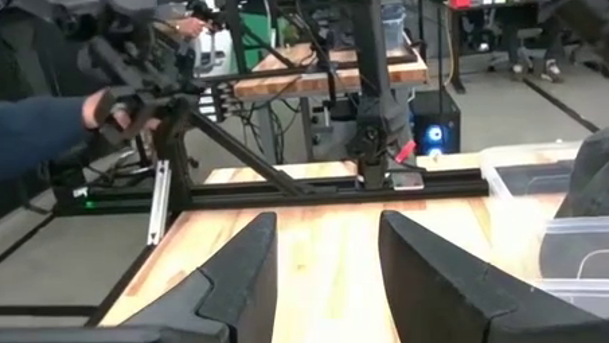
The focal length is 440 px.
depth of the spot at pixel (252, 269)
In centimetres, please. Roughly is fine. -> Somewhere near 7 cm.
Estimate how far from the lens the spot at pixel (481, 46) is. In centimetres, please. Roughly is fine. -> That's 462 cm.
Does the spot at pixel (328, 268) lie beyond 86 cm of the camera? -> no
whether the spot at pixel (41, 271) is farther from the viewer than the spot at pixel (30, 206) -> no
